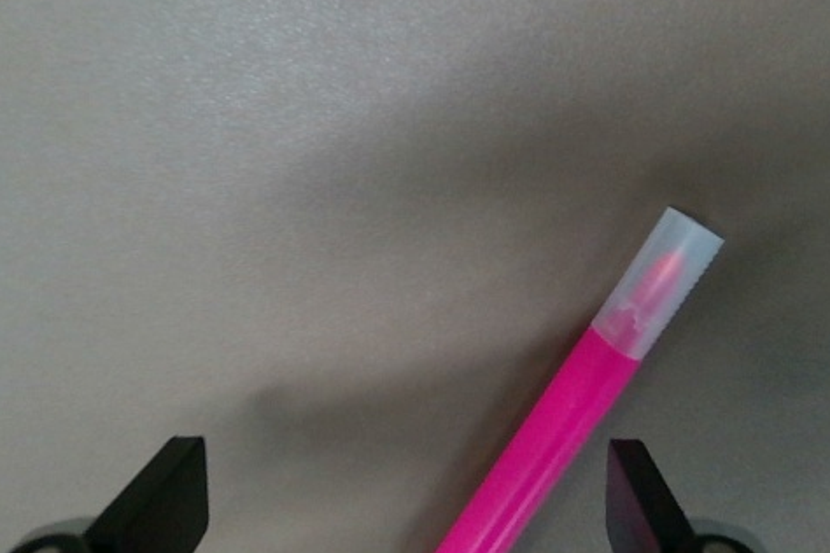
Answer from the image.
> Distance from the end of the fingers to the magenta-pink marker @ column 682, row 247, please.
8.2 centimetres
